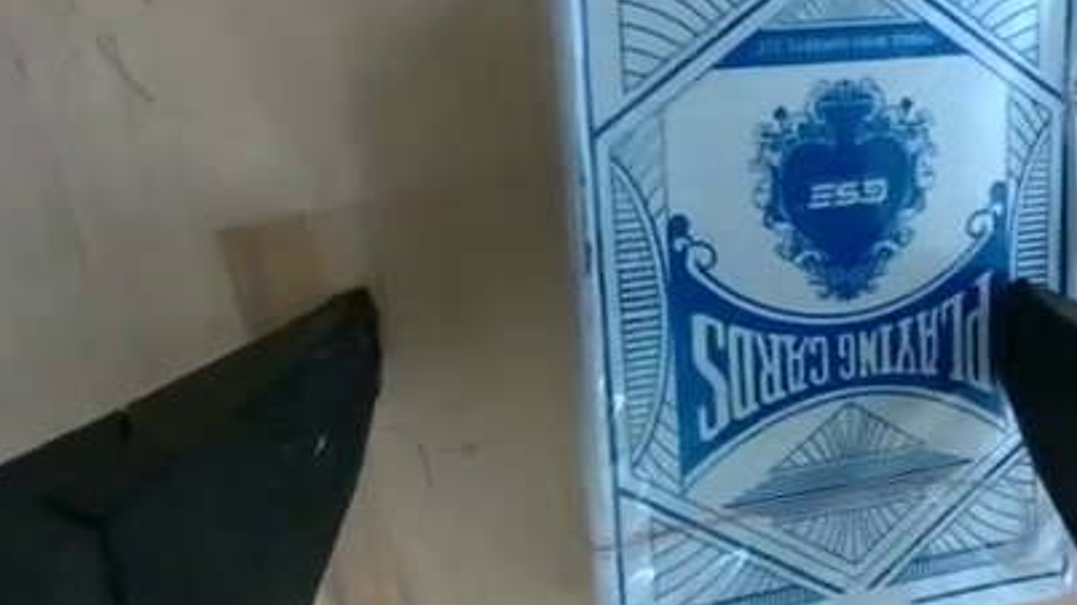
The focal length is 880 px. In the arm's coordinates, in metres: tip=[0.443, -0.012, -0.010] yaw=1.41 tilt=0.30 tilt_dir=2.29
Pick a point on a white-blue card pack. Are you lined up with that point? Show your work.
White-blue card pack: at (821, 199)
Going straight down, the gripper lands at: (712, 338)
Offset right in the image ~ 0.005 m
Offset up in the image ~ 0.020 m
Image right, in the arm's axes = (cos(yaw), sin(yaw)) = (cos(1.41), sin(1.41)) = (0.160, 0.987)
Image up, in the arm's axes = (-sin(yaw), cos(yaw)) = (-0.987, 0.160)
Move = offset right * image right + offset up * image up = 0.005 * (0.160, 0.987) + 0.020 * (-0.987, 0.160) = (-0.019, 0.008) m
New position = tip + move = (0.443, -0.012) + (-0.019, 0.008) = (0.424, -0.004) m
Length of the move = sqrt((-0.019)**2 + 0.008**2) = 0.021 m
Lined up (within 0.02 m)? 0.021 >= 0.02, so no
